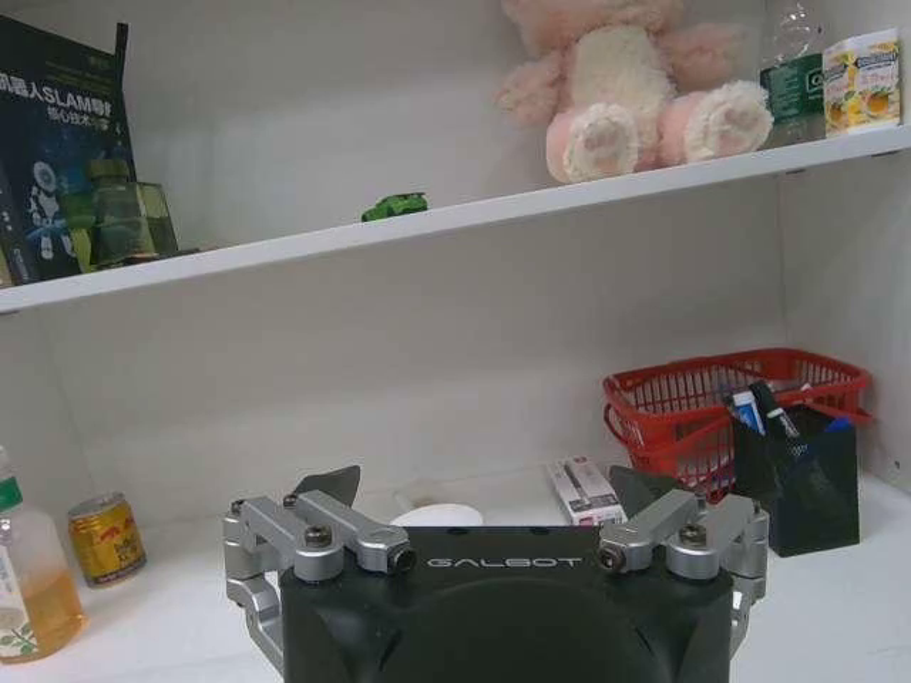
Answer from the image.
How far back from the lens is the black holder located at (802, 477)?

About 18.5 in

Can you tell how far the small can located at (108, 548) is from the camera?

About 24.8 in

Estimate the physical length of the small can located at (108, 548) from the picture.

About 3.9 in

What's the camera's distance to the red basket located at (681, 387)?

About 28.2 in

